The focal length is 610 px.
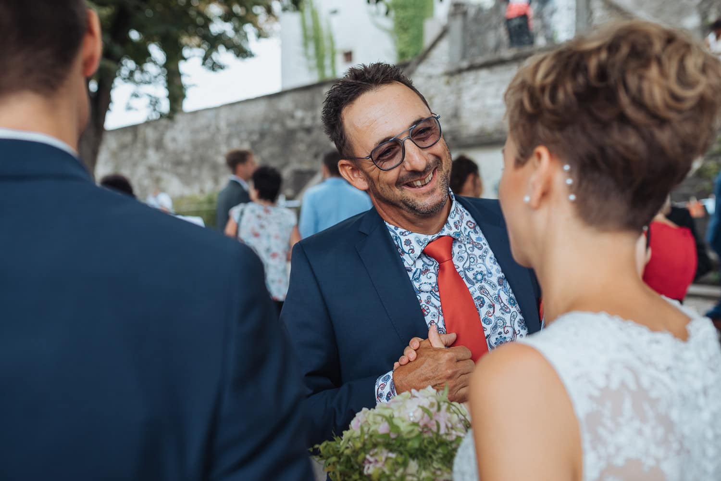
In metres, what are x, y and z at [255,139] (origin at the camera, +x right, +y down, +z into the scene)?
(-3.13, -3.01, 18.16)

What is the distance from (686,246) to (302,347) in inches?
100.0

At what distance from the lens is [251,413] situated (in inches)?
40.6

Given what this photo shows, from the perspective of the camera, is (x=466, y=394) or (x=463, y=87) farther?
(x=463, y=87)

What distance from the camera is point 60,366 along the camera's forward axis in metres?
0.92

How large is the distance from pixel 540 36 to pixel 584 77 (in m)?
12.9

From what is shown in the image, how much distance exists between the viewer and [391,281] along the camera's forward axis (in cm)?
236

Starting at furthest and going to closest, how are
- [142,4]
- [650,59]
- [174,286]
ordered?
[142,4] → [650,59] → [174,286]

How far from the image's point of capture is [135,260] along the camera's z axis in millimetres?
985

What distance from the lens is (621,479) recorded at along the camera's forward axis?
116 cm

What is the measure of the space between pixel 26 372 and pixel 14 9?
0.56 m

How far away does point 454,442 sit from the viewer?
1473mm

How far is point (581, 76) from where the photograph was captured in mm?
1236

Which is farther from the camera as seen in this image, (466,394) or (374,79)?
(374,79)

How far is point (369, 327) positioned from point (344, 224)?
1.72 feet

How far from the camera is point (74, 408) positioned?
0.92 meters

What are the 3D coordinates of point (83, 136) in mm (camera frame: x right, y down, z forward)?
(-3843, -1439, 8477)

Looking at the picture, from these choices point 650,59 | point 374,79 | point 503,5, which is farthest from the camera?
point 503,5

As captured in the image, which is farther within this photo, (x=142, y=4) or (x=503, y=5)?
(x=503, y=5)

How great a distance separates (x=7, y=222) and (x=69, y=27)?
347 millimetres

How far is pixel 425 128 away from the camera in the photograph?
8.14ft

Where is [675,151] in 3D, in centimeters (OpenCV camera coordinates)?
(63, -18, 122)

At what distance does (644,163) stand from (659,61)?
7.8 inches
